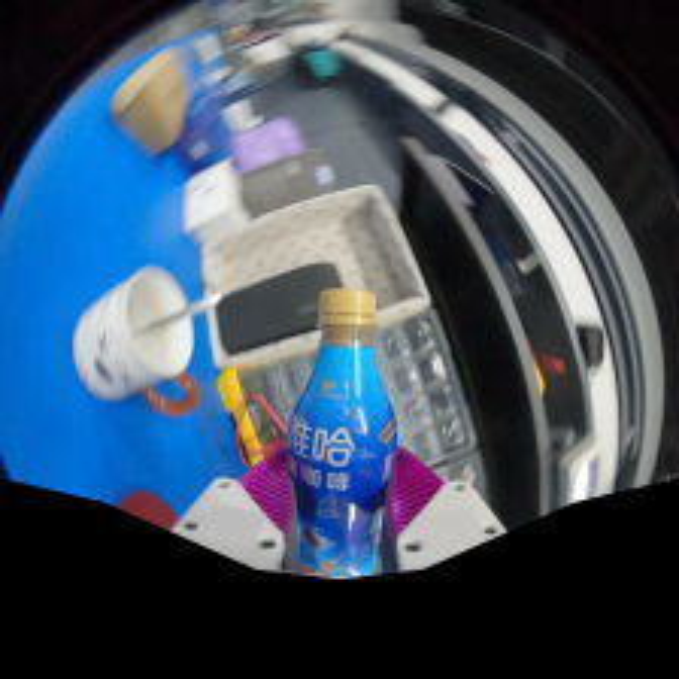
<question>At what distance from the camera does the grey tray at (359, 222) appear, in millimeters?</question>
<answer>approx. 494 mm</answer>
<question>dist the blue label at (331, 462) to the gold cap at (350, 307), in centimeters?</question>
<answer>approx. 6.2 cm</answer>
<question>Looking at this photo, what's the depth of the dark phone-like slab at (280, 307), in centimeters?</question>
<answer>approx. 39.8 cm</answer>
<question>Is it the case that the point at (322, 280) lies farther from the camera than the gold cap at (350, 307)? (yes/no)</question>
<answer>yes</answer>
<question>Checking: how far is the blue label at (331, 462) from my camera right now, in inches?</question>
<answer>approx. 3.7 in</answer>
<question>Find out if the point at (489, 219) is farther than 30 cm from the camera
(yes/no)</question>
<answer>yes</answer>
